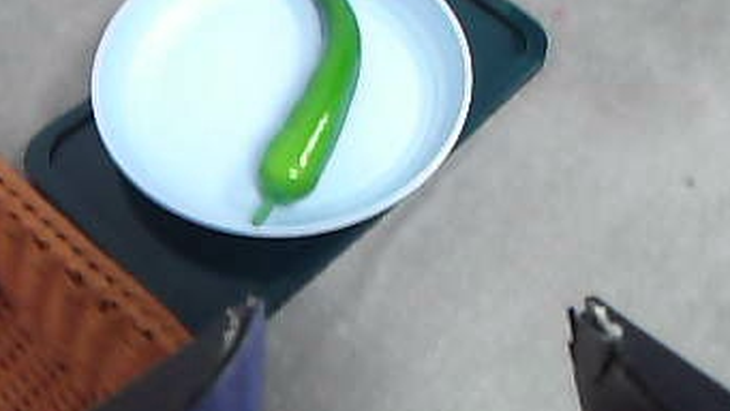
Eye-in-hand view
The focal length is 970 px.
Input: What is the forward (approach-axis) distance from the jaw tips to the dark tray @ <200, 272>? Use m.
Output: ~0.309 meters
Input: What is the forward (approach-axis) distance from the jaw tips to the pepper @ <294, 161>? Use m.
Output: ~0.344 meters
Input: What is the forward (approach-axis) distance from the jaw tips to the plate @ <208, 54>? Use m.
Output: ~0.422 meters
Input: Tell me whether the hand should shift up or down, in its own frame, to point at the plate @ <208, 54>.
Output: down
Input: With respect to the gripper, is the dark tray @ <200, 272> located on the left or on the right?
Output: left
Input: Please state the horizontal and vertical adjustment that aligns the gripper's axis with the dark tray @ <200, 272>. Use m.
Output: left: 0.109 meters / down: 0.159 meters
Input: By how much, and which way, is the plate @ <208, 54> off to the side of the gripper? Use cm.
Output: left: 12.2 centimeters
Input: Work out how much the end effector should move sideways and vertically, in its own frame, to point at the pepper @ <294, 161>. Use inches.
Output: left: 2.6 inches / down: 4.5 inches
